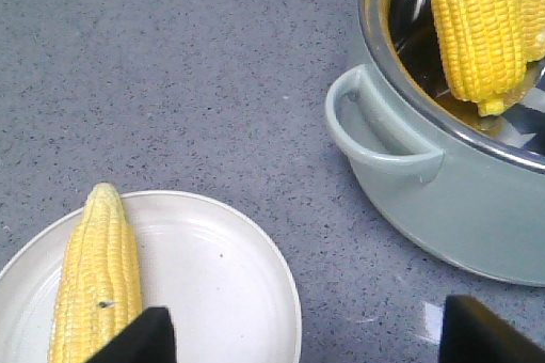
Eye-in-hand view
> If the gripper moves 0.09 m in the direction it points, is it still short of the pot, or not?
Yes.
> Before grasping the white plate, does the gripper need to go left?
Yes.
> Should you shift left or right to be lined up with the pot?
Right.
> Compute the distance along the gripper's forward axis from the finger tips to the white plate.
0.214 m.
